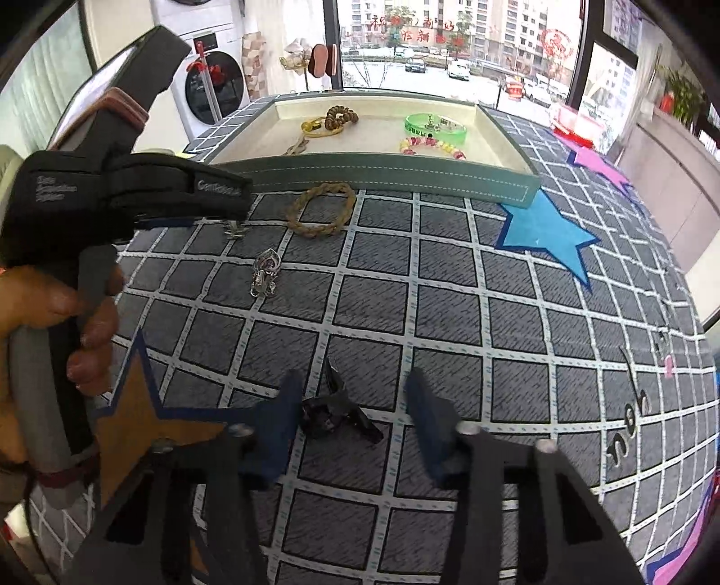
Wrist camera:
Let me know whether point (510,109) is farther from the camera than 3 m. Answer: No.
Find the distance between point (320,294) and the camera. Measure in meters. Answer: 0.155
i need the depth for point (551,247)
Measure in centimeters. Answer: 17.2
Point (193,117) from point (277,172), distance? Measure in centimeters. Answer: 145.5
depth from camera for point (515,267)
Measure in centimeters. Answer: 16.2
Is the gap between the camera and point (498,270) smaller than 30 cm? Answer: Yes.
